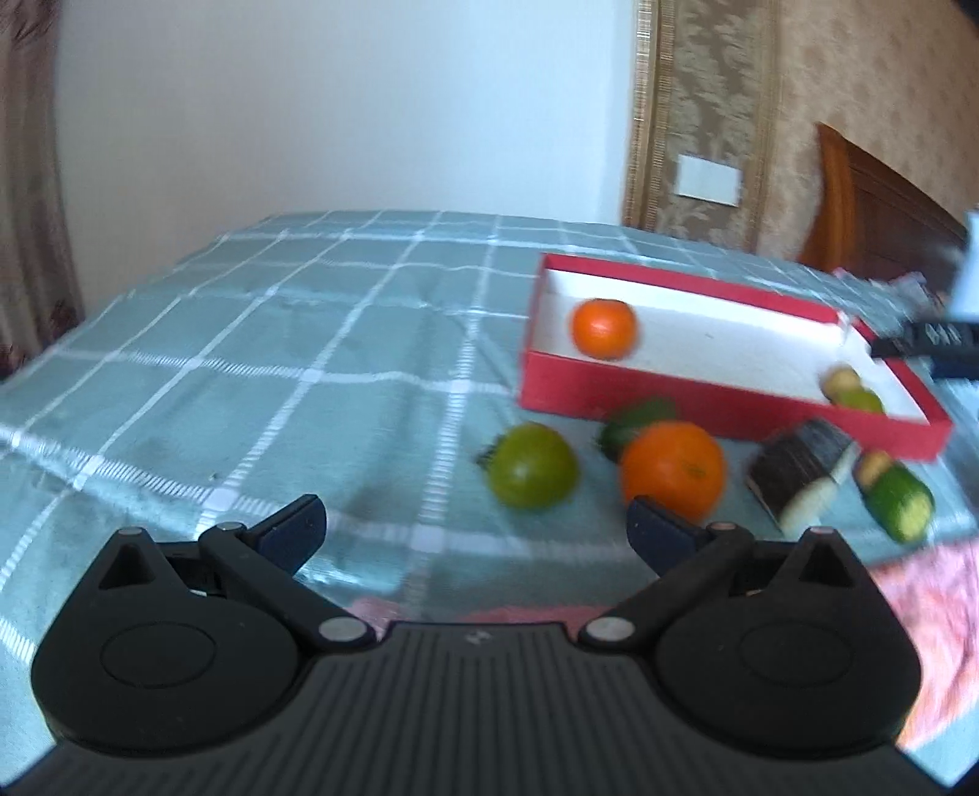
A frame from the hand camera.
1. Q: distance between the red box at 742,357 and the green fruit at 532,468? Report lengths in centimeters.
The distance is about 23.0 cm.
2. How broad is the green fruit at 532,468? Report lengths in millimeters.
The green fruit at 532,468: about 33 mm.
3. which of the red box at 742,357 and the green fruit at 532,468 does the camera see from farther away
The farther one is the red box.
